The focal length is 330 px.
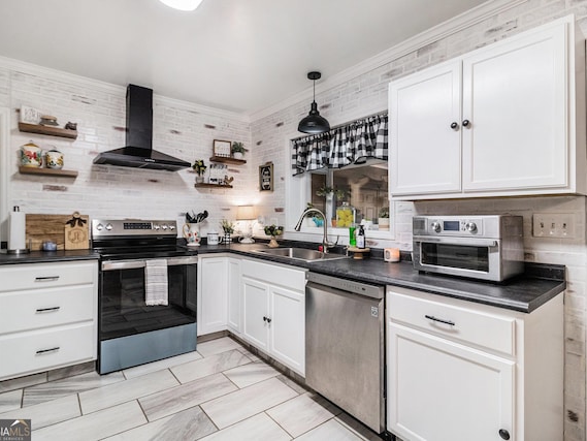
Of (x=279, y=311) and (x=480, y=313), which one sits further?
(x=279, y=311)

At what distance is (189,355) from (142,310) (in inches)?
23.5

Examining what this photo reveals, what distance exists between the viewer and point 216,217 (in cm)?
403

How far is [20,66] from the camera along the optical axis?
2.89m

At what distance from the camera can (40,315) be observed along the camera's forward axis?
2429mm

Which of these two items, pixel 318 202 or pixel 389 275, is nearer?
pixel 389 275

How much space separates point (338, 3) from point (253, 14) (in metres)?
0.56

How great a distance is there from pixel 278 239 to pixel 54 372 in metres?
2.29

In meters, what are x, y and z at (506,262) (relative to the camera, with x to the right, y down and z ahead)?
(1.05, 0.21, 1.62)

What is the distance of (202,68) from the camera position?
2.96 metres

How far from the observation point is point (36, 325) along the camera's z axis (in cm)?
242

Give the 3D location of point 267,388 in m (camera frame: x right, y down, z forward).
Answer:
(-0.19, 1.24, 2.43)

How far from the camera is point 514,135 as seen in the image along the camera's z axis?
1.63m

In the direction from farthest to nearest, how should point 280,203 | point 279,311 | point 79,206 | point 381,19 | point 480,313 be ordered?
point 280,203, point 79,206, point 279,311, point 381,19, point 480,313

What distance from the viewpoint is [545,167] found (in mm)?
1533

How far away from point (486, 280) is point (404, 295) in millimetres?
398

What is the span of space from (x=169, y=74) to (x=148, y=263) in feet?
5.76

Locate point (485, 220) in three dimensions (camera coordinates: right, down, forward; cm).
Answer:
(95, 0, 162)

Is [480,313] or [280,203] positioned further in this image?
[280,203]

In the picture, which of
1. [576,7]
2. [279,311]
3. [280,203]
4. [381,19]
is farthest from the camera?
[280,203]

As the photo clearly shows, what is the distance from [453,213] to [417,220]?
414 mm

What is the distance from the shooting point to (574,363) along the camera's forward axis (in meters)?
1.69

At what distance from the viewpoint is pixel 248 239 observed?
3985mm
